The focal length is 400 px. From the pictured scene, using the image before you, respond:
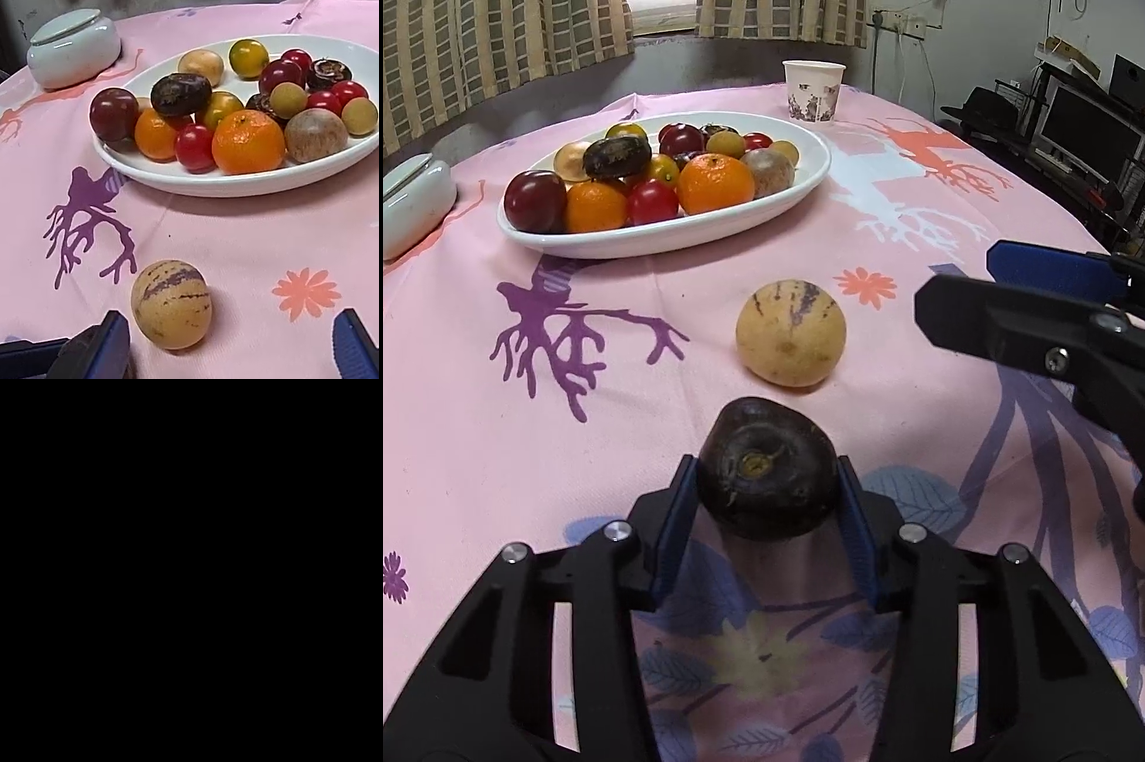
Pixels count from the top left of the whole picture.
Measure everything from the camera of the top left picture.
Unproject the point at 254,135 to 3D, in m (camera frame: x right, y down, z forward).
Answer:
(0.039, -0.033, 0.237)

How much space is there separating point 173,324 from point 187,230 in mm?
87

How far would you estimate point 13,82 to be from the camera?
1.971 feet

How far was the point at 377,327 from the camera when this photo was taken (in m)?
0.158

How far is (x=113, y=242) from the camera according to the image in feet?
0.797

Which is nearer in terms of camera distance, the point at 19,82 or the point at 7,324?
the point at 7,324

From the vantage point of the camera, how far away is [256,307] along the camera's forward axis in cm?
18.6

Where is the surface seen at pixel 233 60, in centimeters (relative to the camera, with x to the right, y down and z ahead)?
(4.1, -12.7, 37.5)

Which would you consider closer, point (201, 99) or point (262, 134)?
point (262, 134)

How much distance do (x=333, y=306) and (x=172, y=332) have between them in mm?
77

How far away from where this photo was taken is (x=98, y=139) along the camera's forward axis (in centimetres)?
29.7

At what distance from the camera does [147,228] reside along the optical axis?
25.3 cm

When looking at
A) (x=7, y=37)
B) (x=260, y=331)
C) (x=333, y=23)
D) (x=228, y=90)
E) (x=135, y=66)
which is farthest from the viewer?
(x=7, y=37)

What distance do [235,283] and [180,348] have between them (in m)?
0.048

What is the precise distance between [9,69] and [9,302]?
1476 millimetres

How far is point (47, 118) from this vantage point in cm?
44.6

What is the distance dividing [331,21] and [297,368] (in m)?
0.434

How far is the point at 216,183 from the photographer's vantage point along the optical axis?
21.9cm

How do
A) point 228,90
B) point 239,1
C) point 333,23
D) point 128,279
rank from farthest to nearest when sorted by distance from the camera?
point 239,1 → point 333,23 → point 228,90 → point 128,279

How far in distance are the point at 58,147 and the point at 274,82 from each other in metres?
0.211

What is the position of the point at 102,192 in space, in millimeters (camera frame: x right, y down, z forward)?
(-66, 2, 294)

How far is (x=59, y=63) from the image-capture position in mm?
496

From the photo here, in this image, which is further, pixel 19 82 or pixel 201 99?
pixel 19 82
